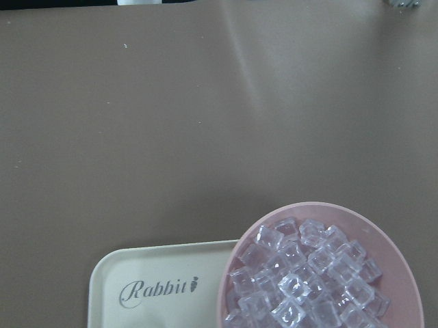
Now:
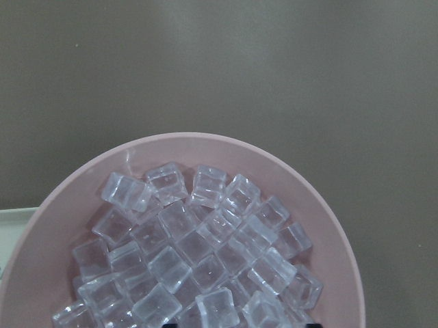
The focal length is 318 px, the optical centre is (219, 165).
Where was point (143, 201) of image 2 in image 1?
[277, 244]
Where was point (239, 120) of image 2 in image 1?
[313, 178]
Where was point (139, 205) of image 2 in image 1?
[274, 246]
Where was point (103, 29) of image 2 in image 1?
[215, 109]
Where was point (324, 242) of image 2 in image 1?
[392, 272]
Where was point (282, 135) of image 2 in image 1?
[344, 190]
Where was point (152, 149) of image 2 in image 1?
[287, 211]
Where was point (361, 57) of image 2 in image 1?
[397, 129]
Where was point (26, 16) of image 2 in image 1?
[160, 98]
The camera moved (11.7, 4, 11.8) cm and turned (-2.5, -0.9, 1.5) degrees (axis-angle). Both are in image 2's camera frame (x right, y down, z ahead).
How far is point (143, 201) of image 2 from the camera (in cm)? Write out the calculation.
Same point in image 1: (277, 244)
Lens distortion: small
With the camera's turn undone = (277, 244) rotated by (2.5, 0.9, -1.5) degrees = (283, 228)
Shift in x = 283 − 143 = 140 px
Pixels from centre = 283 − 219 = 64 px
Depth = (focal length × move right − pixels from centre × move ahead) / shift = (318 × 11.7 − 64 × 11.8) / 140 = (3720.6 − 755.2) / 140 = 2965.4 / 140 = 21.2 cm
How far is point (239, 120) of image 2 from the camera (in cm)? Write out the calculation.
Same point in image 1: (313, 178)
Lens distortion: small
With the camera's turn undone = (313, 178) rotated by (2.5, 0.9, -1.5) degrees = (319, 162)
Shift in x = 319 − 239 = 80 px
Pixels from centre = 319 − 219 = 100 px
Depth = (focal length × move right − pixels from centre × move ahead) / shift = (318 × 11.7 − 100 × 11.8) / 80 = (3720.6 − 1180) / 80 = 2540.6 / 80 = 31.8 cm
